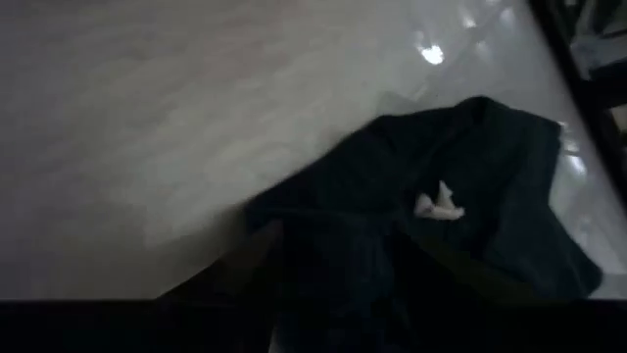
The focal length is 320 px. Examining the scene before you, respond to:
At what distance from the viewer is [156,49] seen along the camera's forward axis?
130 millimetres

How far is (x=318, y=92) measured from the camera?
0.177m

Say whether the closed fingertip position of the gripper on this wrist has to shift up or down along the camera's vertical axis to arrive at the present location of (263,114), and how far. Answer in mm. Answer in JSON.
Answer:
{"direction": "up", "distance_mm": 51}

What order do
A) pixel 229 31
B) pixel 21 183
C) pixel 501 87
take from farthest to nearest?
pixel 501 87 → pixel 229 31 → pixel 21 183

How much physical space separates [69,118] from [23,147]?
0.016 meters

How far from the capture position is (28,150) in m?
0.102

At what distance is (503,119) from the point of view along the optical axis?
23.2 cm

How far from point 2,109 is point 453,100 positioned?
266mm

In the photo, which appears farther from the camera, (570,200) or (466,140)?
(570,200)

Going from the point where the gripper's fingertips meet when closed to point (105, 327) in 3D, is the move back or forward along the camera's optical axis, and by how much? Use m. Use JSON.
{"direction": "back", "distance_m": 0.073}

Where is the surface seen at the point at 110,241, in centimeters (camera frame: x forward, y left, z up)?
(11.1, 7.3, -2.2)

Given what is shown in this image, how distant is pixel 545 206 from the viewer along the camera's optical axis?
0.239 metres

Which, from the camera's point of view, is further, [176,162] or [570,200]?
[570,200]

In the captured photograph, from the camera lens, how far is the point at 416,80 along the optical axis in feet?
0.762

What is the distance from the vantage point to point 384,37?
218 millimetres

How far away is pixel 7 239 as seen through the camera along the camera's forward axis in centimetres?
9.7

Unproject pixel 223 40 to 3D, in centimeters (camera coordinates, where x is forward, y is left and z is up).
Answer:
(14.8, 4.3, 6.5)

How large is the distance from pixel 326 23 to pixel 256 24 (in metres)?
0.049

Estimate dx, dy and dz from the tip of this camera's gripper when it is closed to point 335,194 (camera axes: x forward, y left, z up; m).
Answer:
(0.054, 0.000, 0.011)

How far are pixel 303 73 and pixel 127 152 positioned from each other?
0.096 meters

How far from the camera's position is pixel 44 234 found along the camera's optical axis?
101 millimetres

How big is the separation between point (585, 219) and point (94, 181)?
1.621ft

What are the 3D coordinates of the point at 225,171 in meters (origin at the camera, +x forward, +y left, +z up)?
(0.139, 0.040, 0.004)

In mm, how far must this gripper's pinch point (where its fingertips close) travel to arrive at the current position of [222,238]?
55

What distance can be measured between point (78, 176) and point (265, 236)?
0.072 meters

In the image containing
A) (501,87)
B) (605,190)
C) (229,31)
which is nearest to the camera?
(229,31)
